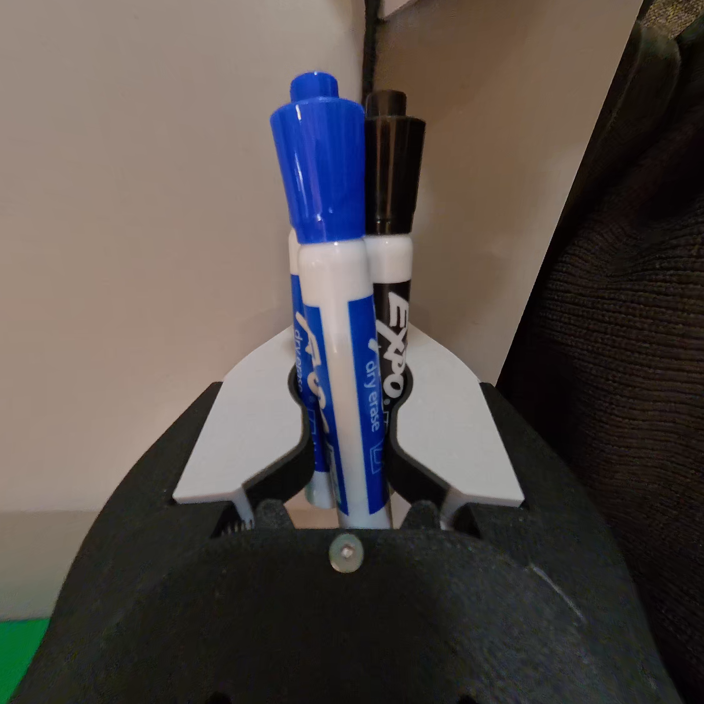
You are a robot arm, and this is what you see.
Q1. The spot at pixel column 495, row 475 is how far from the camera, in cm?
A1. It's about 6.7cm away.

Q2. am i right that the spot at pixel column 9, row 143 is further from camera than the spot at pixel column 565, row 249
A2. no

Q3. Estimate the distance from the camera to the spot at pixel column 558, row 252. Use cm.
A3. I'd say 19.2cm.

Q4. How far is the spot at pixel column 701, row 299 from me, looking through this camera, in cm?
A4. About 14.3cm from the camera.

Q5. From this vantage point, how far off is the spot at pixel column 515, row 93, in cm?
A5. It's 14.2cm away.

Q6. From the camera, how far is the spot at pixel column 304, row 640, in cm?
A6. 4.1cm.

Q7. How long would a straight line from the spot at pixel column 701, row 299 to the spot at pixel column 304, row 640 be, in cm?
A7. 21.4cm or so.

